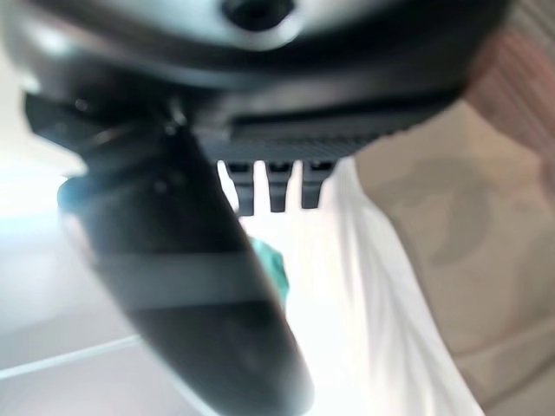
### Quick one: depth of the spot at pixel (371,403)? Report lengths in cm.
33.4 cm

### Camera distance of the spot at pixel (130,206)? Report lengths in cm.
5.3 cm

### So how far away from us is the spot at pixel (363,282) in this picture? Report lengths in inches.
13.5 in

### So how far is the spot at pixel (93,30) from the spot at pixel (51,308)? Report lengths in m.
1.527 m

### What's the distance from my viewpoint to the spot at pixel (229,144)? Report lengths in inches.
2.8 in

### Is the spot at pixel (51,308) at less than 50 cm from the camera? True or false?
false

